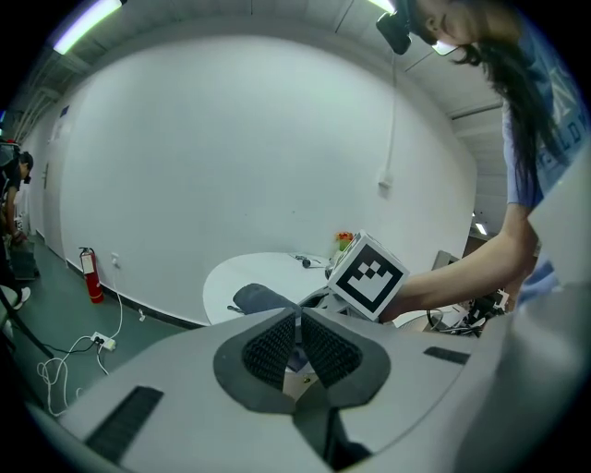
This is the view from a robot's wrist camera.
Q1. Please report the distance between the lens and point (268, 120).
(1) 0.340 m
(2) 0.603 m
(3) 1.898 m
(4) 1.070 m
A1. 2

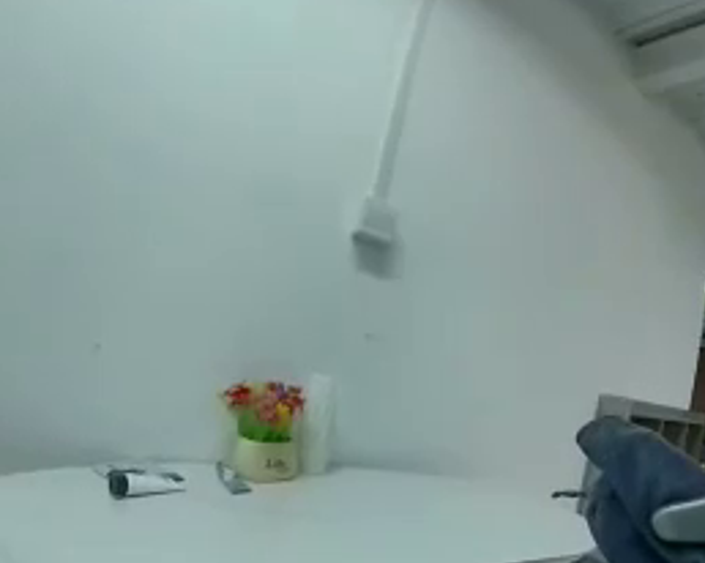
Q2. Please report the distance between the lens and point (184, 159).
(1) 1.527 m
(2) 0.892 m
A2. 2

